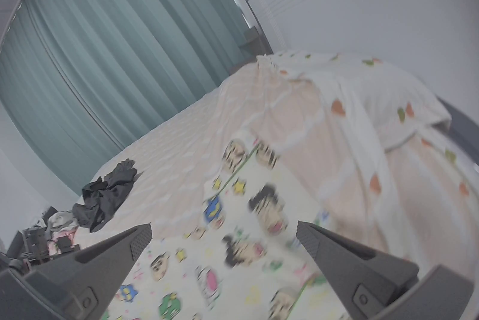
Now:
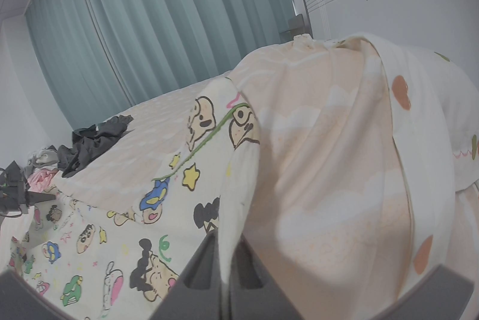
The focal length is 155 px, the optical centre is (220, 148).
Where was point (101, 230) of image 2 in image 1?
[177, 252]
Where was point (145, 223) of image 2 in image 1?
[217, 228]
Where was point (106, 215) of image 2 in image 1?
[182, 238]
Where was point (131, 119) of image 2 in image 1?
[132, 162]
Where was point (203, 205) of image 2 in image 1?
[253, 198]
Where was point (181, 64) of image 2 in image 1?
[159, 98]
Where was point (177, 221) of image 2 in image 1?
[242, 214]
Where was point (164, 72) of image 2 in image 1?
[145, 109]
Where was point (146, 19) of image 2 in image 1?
[114, 64]
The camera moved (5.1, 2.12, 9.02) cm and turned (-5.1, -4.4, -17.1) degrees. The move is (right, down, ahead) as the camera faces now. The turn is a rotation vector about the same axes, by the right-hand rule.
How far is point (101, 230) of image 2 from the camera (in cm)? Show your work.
Same point in image 1: (177, 252)
Lens distortion: too large to triangulate
Depth: about 14.5 cm
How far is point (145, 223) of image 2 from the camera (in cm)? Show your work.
Same point in image 1: (217, 228)
Lens distortion: too large to triangulate
Depth: about 12.1 cm
